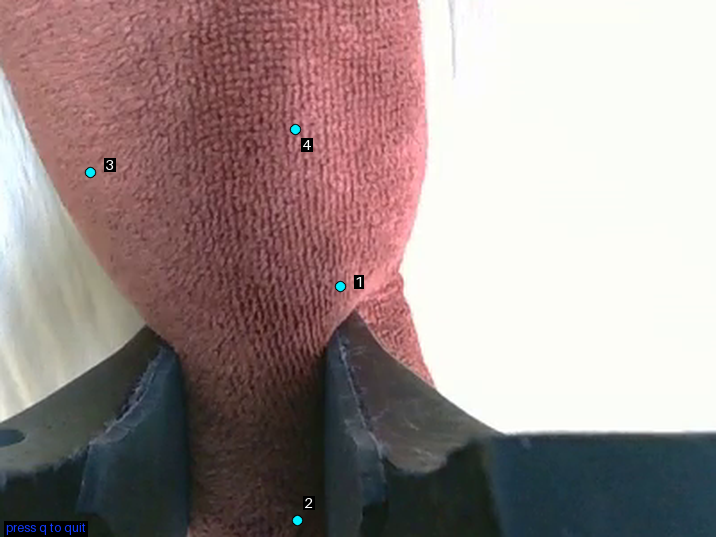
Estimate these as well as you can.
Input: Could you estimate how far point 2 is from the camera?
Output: 116 millimetres
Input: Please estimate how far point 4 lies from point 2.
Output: 62 millimetres
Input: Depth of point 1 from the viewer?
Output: 110 millimetres
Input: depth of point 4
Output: 99 millimetres
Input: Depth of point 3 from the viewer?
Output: 99 millimetres
